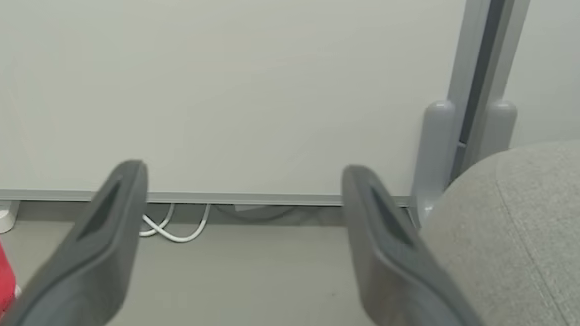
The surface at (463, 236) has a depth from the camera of 35.8 centimetres.
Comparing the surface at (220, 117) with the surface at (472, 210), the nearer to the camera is the surface at (472, 210).
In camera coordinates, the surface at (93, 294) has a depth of 7.8 centimetres.
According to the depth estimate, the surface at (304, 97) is 67.3 centimetres from the camera.
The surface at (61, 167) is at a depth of 73.4 centimetres.
